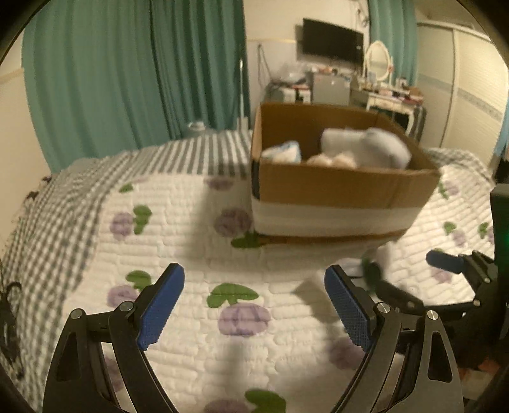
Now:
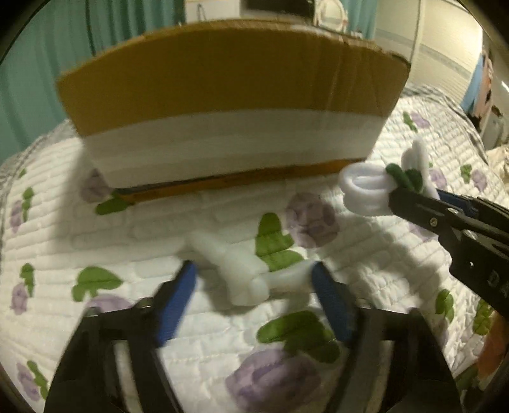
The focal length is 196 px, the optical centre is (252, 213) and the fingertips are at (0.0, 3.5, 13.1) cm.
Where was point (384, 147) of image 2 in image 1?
[421, 216]
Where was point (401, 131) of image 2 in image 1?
[435, 200]
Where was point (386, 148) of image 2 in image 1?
[423, 217]
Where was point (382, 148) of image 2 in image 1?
[420, 217]
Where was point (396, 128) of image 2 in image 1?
[431, 197]
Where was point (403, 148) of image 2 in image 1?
[435, 215]
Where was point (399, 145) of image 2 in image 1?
[432, 212]
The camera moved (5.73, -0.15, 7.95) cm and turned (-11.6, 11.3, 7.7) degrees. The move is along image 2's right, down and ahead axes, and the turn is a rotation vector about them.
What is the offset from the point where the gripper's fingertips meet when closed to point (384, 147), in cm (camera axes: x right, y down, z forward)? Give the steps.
Same point in image 1: (421, 216)
Lens distortion: too large to triangulate
Estimated depth ≈ 16.8 cm
Right of the camera ≈ 14.2 cm
Down from the camera ≈ -7.1 cm
Offset = (right, down, depth) - fingertips = (14.2, -7.1, 16.8) - (0.0, 3.5, 13.1) = (14.2, -10.6, 3.7) cm
Would the fingertips close on that exact spot? no
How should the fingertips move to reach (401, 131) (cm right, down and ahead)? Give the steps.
Same point in image 1: (435, 200)
Lens distortion: too large to triangulate
Estimated depth ≈ 19.1 cm
Right of the camera ≈ 20.1 cm
Down from the camera ≈ -11.2 cm
Offset = (right, down, depth) - fingertips = (20.1, -11.2, 19.1) - (0.0, 3.5, 13.1) = (20.1, -14.7, 6.0) cm
Would the fingertips close on that exact spot? no
